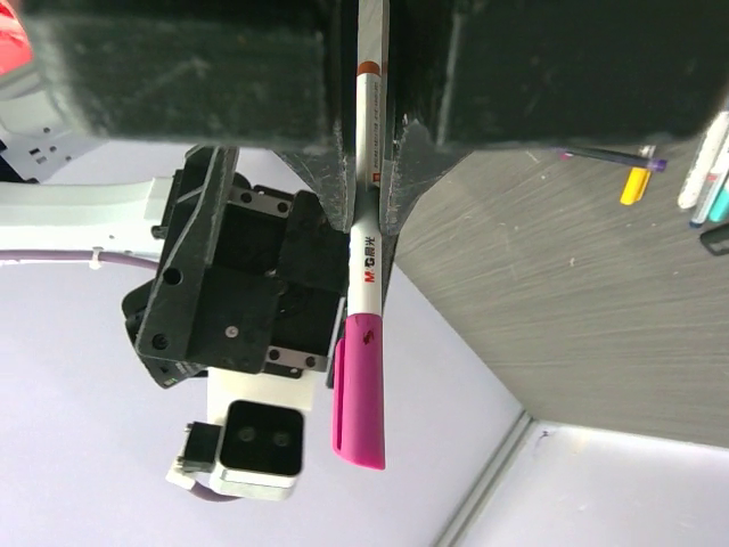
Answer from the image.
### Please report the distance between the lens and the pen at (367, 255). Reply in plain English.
I'd say 5.2 inches.

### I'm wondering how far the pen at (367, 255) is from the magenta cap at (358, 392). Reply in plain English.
They're about 1.6 inches apart.

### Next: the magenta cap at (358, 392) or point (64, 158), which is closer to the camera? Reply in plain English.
The magenta cap at (358, 392) is nearer the lens.

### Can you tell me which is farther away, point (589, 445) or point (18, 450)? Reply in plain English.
Point (589, 445) is further.

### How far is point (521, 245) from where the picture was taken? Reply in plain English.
Maybe 21.2 inches.

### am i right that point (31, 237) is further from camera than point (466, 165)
no

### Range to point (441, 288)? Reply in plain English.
It's 29.1 inches away.

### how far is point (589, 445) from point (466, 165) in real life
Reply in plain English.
They're about 20.9 inches apart.

